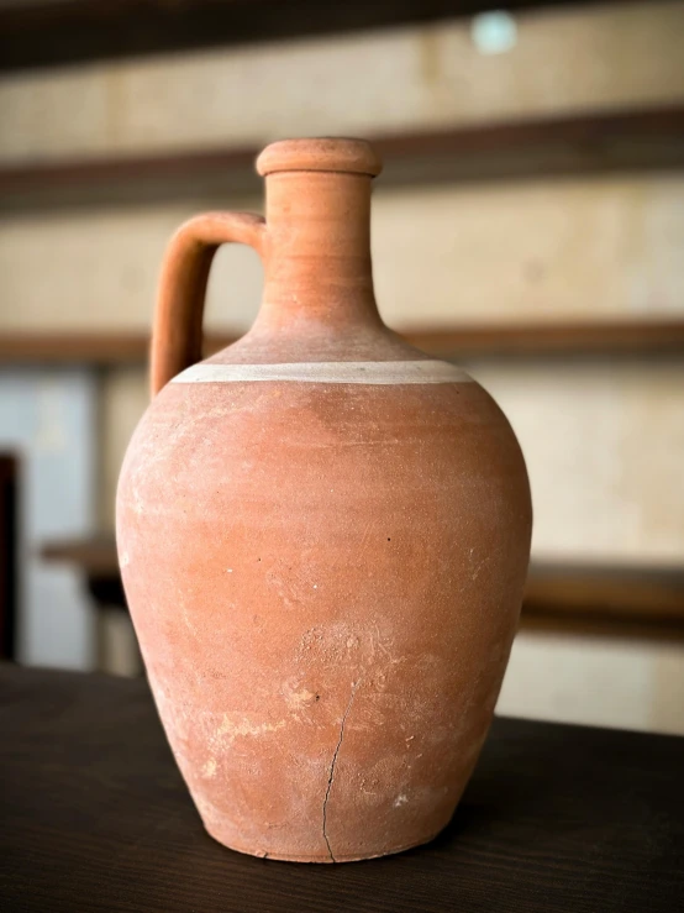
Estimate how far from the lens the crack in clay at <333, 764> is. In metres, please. Approx. 0.808 metres
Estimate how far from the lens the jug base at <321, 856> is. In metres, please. Approx. 0.828 metres
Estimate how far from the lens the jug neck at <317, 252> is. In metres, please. Approx. 0.858 metres
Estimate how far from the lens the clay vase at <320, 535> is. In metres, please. Approx. 0.777 metres
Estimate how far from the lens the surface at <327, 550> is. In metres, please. Approx. 0.778 metres
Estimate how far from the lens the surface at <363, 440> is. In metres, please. Approx. 0.789 metres
